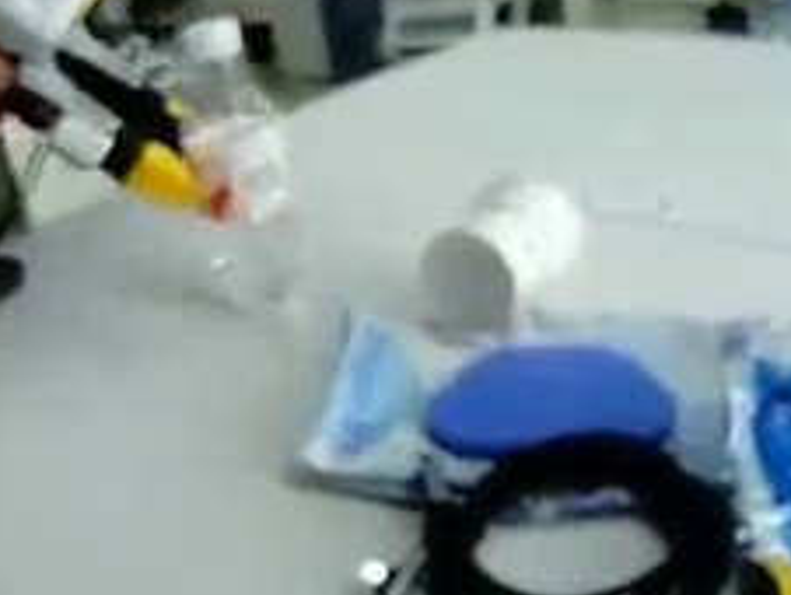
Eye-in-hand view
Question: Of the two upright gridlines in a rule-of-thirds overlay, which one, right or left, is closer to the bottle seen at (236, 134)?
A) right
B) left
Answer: B)

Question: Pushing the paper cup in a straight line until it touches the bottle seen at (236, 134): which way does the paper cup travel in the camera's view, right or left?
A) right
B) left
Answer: B)

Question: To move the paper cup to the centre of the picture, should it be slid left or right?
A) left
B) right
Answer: A)

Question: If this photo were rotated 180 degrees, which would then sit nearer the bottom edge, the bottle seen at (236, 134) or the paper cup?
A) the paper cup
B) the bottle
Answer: B)

